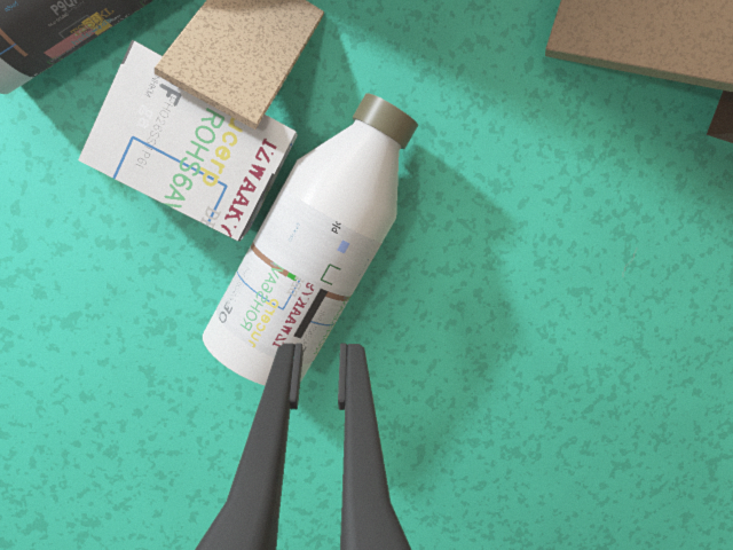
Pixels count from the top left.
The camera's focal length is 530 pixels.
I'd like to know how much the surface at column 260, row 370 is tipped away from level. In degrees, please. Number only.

8

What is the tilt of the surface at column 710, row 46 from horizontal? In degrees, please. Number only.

25

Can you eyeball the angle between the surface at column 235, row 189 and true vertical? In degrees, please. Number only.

90

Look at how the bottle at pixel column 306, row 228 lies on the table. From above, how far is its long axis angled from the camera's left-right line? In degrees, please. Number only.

60

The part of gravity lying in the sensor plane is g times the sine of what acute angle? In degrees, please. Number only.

14

